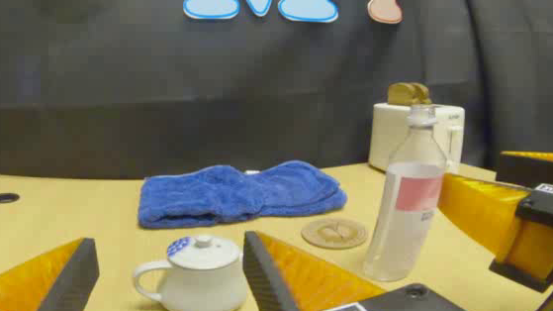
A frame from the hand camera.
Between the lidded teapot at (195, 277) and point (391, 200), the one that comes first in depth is the lidded teapot at (195, 277).
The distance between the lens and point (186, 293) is 24.4 cm.
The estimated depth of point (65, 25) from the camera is 49.7 cm.
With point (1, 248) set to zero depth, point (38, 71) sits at 21.4 cm.
